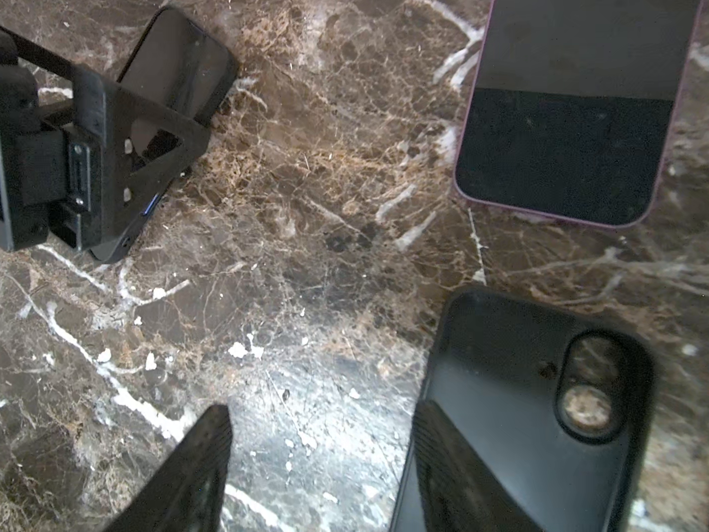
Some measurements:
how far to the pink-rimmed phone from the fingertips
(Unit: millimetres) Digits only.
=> 153
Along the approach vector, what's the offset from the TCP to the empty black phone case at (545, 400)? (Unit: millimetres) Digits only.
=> 29
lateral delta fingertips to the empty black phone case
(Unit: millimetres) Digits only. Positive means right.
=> 90
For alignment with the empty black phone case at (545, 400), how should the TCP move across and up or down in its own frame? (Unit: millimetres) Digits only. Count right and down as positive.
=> [90, 30]
